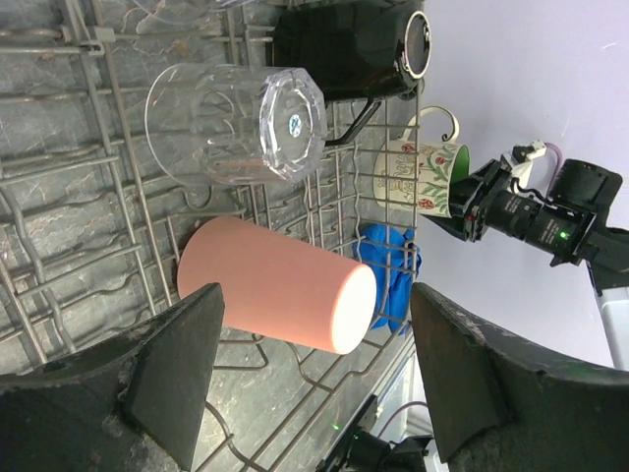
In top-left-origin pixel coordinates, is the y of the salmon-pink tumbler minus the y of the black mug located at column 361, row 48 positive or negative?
Positive
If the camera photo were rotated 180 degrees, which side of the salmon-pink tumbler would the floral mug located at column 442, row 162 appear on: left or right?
Left
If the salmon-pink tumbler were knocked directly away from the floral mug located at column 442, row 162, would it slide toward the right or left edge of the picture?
Left
